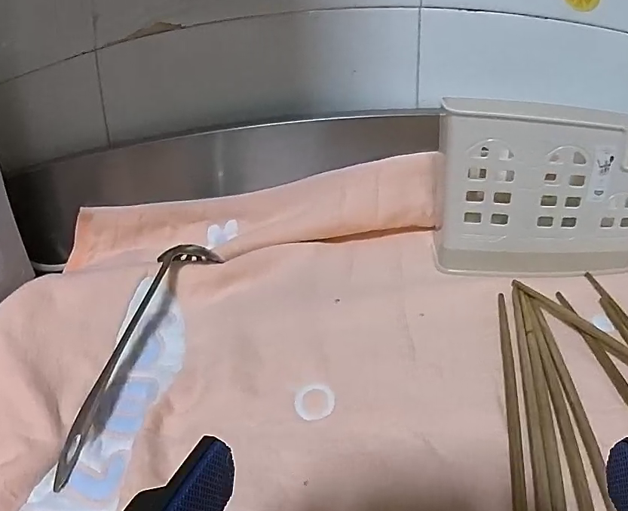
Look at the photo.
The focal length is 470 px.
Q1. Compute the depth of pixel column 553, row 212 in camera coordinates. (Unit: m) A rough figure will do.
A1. Pixel column 553, row 212 sits about 0.34 metres away.

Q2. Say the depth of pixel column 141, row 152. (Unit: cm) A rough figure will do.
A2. Around 44 centimetres.

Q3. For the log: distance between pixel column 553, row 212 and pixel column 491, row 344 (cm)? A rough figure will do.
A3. About 13 centimetres, straight-line.

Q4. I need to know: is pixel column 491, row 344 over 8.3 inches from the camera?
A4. Yes

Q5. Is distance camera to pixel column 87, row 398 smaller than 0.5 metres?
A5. Yes

